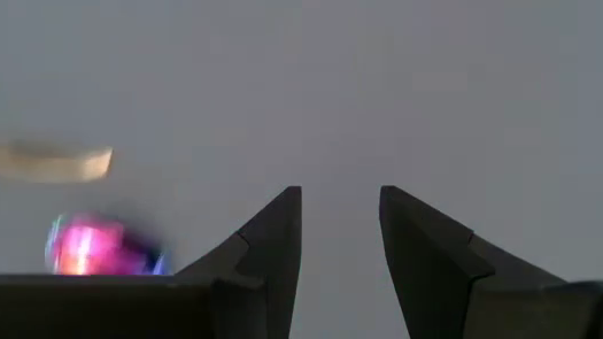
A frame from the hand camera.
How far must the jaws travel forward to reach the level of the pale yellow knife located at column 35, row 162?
0.108 m.
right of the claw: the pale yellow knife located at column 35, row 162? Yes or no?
No.
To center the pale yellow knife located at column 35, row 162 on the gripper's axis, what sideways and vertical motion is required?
0.175 m left; 0.036 m down.
